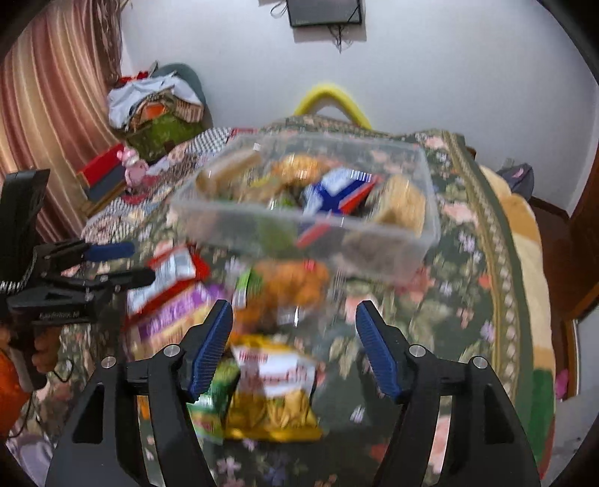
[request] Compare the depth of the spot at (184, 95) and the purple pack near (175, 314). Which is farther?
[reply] the spot at (184, 95)
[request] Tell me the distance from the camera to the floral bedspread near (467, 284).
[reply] ~0.182 meters
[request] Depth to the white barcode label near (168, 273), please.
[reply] ~0.198 meters
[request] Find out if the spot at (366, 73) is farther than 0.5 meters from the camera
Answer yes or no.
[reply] yes
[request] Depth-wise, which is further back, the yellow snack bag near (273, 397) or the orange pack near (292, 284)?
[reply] the orange pack
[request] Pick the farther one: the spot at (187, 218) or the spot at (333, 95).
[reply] the spot at (333, 95)
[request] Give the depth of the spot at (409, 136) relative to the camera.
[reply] ~0.469 meters
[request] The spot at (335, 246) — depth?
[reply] ~0.190 meters
